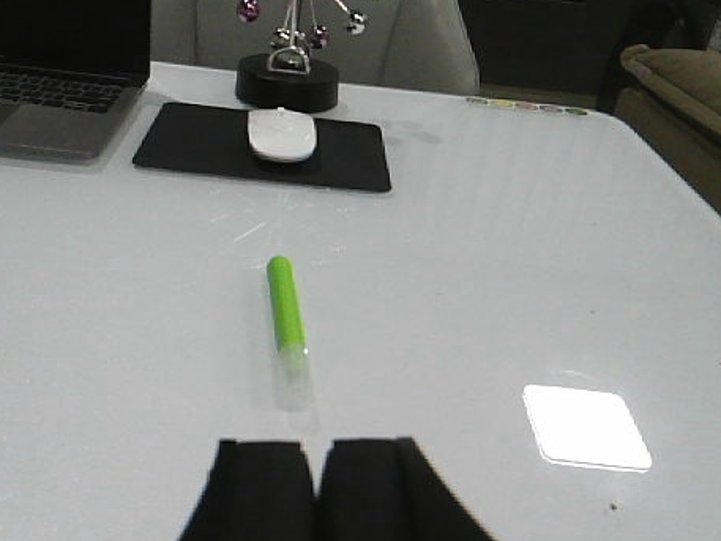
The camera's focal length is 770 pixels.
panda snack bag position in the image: not visible
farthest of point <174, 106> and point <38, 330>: point <174, 106>
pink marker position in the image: pink marker not found
